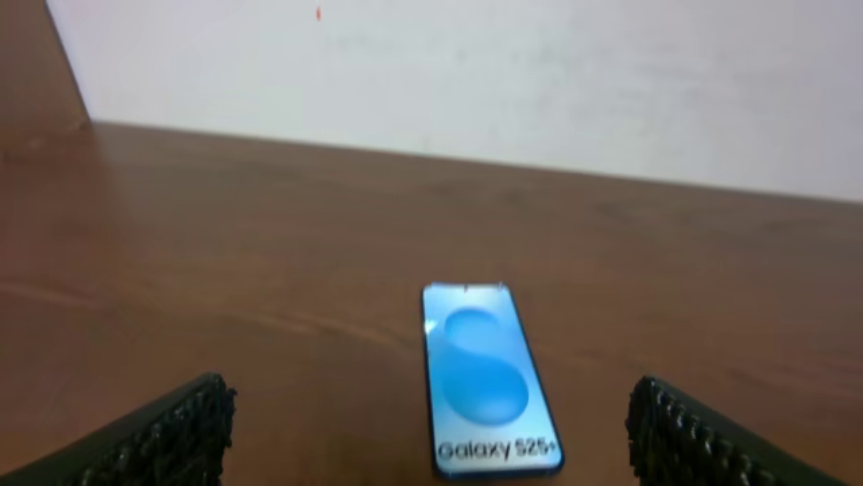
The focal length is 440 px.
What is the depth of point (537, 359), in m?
0.319
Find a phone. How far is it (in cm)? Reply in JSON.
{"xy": [495, 439], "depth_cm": 25.5}
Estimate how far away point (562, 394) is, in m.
0.296
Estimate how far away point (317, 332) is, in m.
0.325
